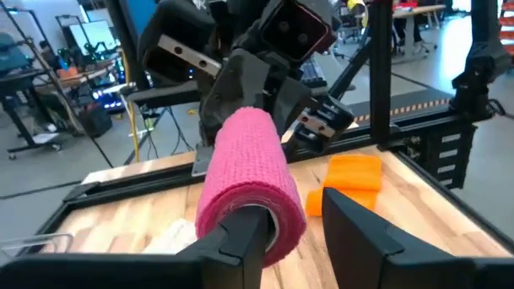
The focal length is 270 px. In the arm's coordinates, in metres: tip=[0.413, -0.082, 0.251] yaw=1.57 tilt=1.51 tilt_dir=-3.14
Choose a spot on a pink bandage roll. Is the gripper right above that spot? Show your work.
Pink bandage roll: pixel (249, 182)
Going straight down, the gripper lands at: (297, 202)
Gap right in the image: about -0.015 m
Gap up in the image: about -0.008 m (as if seen from straight overhead; perspective puts the point's pixel above the landing spot)
Image right, in the arm's axes = (cos(yaw), sin(yaw)) = (cos(1.57), sin(1.57)) = (0.001, 1.000)
Image up, in the arm's axes = (-sin(yaw), cos(yaw)) = (-1.000, 0.001)
Move = gap right * image right + gap up * image up = -0.015 * (0.001, 1.000) + (-0.008) * (-1.000, 0.001) = (0.008, -0.015) m
Target = tip + move = (0.413, -0.082) + (0.008, -0.015) = (0.421, -0.097) m
Distance to move = sqrt(0.008^2 + (-0.015)^2) = 0.017 m
Lined up (within 0.02 m)? 0.017 < 0.02, so yes
